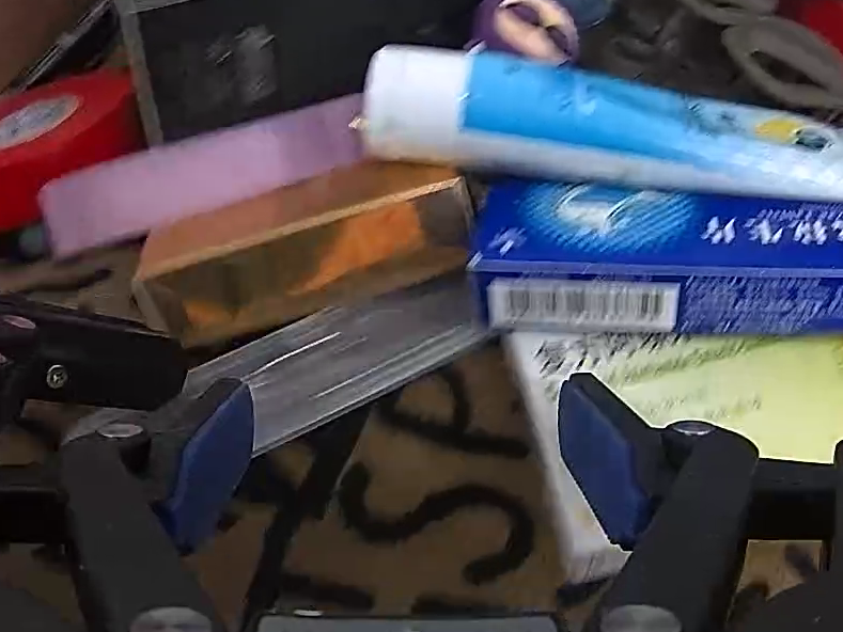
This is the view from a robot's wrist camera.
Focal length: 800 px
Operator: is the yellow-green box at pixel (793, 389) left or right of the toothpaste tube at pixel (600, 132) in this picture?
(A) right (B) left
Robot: (A)
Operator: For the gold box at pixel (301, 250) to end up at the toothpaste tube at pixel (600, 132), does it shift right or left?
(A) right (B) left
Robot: (A)
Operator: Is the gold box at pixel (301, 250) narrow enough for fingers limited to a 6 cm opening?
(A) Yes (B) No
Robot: (A)
